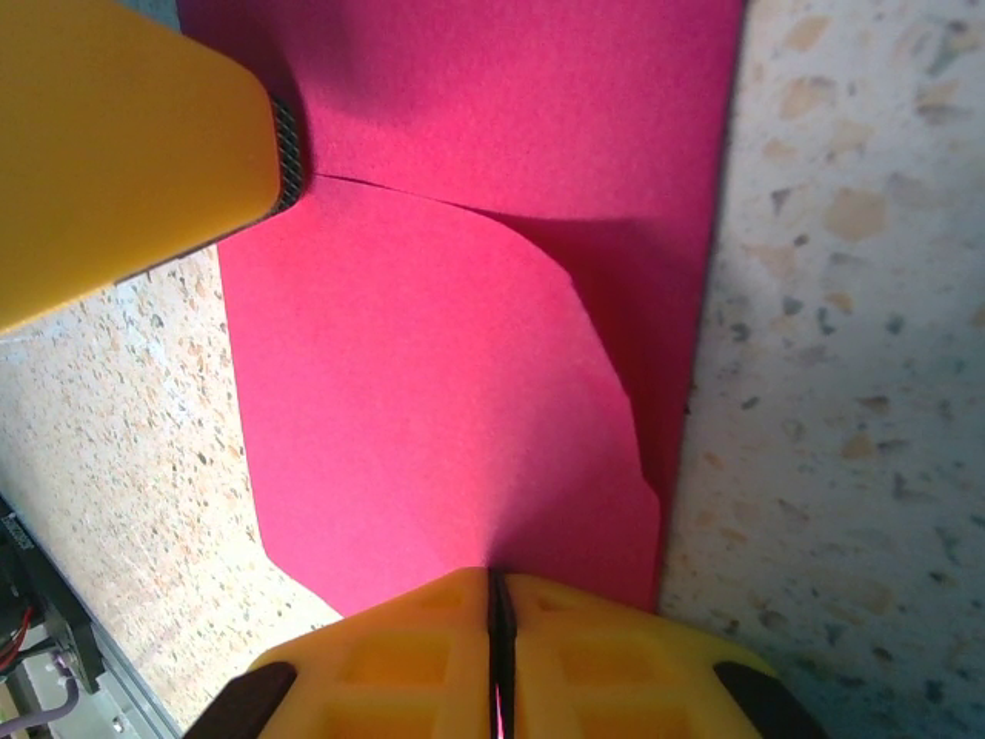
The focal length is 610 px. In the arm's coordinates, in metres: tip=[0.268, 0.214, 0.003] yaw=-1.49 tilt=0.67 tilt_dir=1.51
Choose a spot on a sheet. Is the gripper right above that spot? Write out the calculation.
Sheet: at (447, 401)
Where the gripper would land: (505, 598)
Error right in the image ≈ -0.010 m
Error up in the image ≈ 0.031 m
Image right, in the arm's axes = (cos(yaw), sin(yaw)) = (cos(-1.49), sin(-1.49)) = (0.081, -0.997)
Image up, in the arm's axes = (-sin(yaw), cos(yaw)) = (0.997, 0.081)
Move = error right · image right + error up · image up = -0.010 · (0.081, -0.997) + 0.031 · (0.997, 0.081) = (0.030, 0.012) m
Target = tip + move = (0.268, 0.214) + (0.030, 0.012) = (0.298, 0.226) m
Length of the move = √(0.030² + 0.012²) = 0.032 m
Lined up (within 0.02 m)? 0.032 ≥ 0.02, so no
